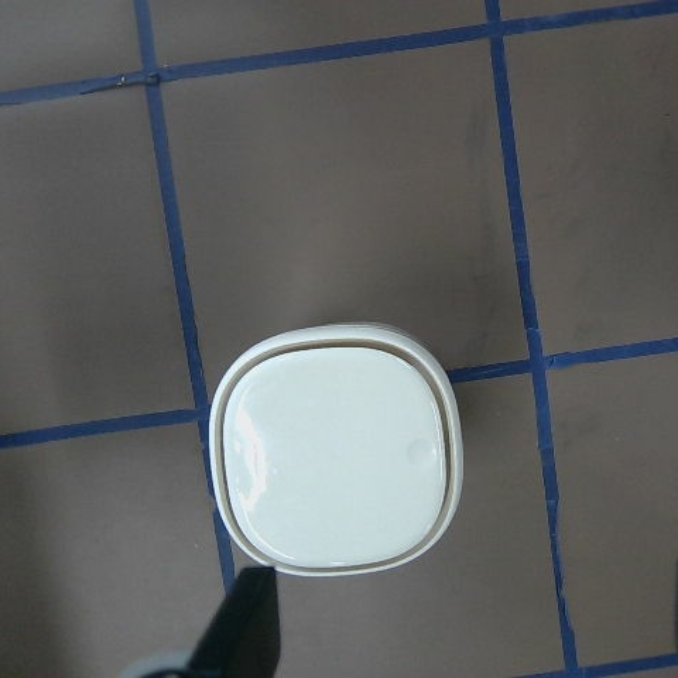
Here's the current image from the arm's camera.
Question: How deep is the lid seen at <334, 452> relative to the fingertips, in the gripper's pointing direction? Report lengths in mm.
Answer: 179 millimeters

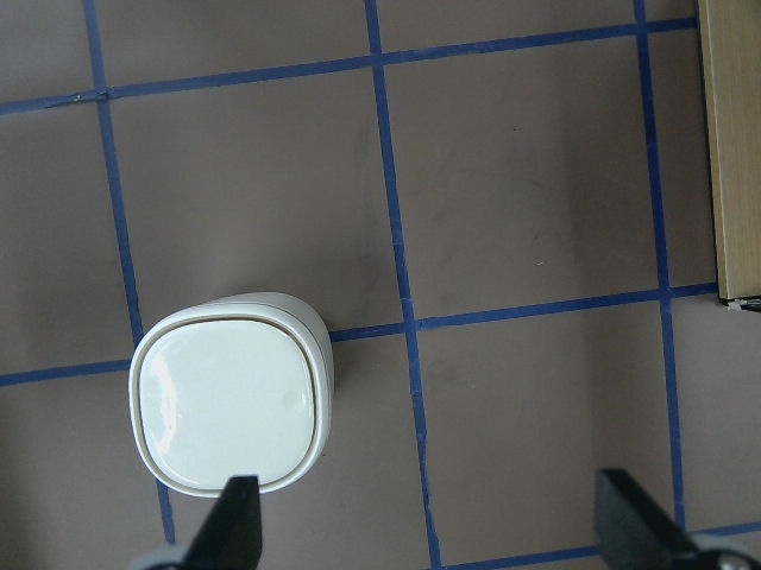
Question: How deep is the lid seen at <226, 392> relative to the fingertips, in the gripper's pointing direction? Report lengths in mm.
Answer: 204 millimeters

